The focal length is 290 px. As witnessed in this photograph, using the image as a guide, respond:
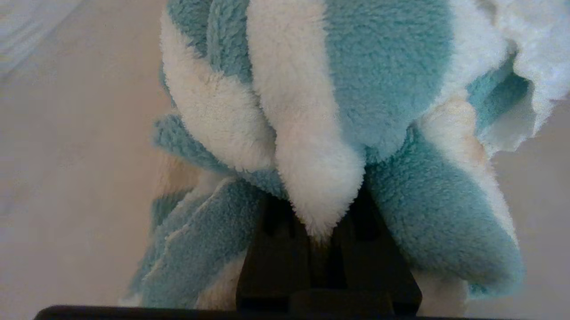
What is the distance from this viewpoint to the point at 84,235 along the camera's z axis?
21.8 centimetres

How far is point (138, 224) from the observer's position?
20.4 cm

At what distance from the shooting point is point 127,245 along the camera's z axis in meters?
0.201

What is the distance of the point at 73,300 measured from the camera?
7.82 inches

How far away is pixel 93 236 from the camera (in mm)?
215

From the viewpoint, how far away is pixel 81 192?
9.23 inches

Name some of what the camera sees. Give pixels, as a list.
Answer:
- cloth (378,89)

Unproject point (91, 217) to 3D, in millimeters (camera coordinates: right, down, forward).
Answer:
(-150, 41, 222)

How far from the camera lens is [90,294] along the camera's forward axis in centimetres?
19.7

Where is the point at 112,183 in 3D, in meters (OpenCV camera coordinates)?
(-0.136, 0.015, 0.226)

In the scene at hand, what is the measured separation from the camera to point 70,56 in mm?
316
